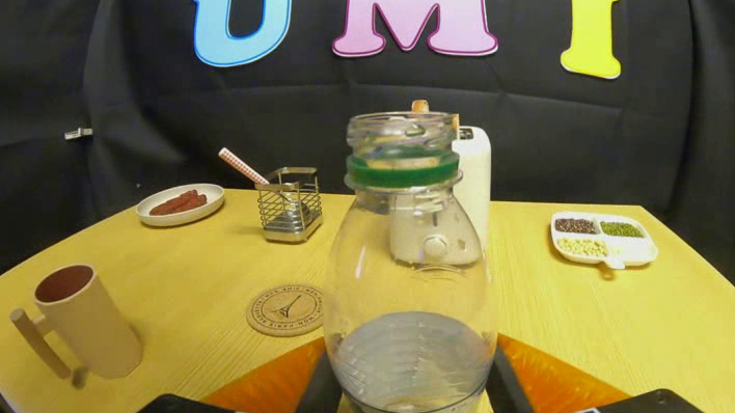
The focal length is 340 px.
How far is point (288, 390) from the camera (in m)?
0.09
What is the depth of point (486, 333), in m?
0.10
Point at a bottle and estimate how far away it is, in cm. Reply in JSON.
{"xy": [409, 321], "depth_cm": 9.3}
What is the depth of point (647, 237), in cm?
41.3
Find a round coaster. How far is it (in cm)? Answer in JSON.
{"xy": [284, 313], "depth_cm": 31.4}
